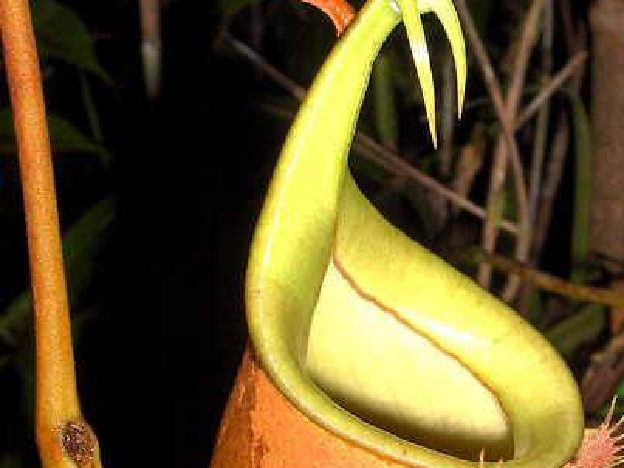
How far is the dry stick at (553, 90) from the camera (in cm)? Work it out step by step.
Opposite edges: (585, 52), (514, 126)
True size ~ 2.9 cm
Apparent size = sqrt((585 - 514)**2 + (126 - 52)**2) = 103 px
Focal length ~ 2100 px
Distance from the camera = focal length * true size / apparent size = 2100 * 2.9 / 103 = 59.1 cm
